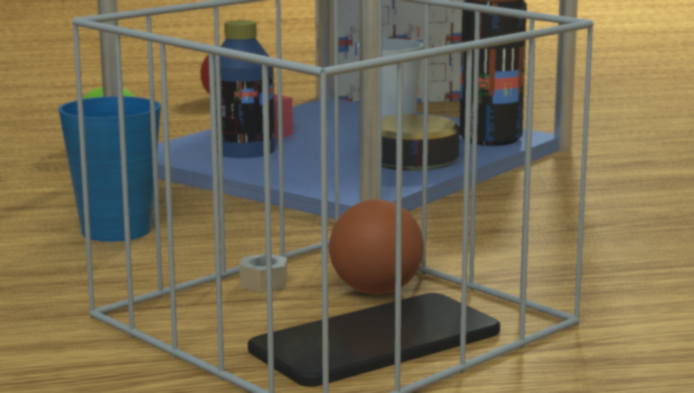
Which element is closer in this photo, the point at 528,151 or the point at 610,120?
the point at 528,151

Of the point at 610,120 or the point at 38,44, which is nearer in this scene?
the point at 610,120

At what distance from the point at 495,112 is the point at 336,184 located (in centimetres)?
29.3

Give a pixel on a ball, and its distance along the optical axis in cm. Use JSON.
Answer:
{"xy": [375, 246], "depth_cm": 92.4}

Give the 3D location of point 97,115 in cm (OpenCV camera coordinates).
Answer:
(-20.2, -6.6, 110.9)

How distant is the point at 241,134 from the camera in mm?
1263

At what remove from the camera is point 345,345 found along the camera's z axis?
85.0 centimetres

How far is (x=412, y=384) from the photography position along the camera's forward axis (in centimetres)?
80.1

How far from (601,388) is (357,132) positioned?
1.982 ft

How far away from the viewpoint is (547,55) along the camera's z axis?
6.066ft

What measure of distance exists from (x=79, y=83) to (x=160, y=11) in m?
0.076

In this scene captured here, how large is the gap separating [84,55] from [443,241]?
0.923 meters

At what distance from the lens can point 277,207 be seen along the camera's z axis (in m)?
1.166

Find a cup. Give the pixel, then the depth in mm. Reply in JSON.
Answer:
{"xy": [110, 164], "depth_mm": 1052}

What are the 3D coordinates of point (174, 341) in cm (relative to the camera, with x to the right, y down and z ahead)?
(-10.7, 9.0, 85.1)

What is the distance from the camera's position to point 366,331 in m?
0.874

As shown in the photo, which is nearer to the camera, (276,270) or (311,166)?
(276,270)

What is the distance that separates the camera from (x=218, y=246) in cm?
79.7

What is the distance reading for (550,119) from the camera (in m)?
1.483
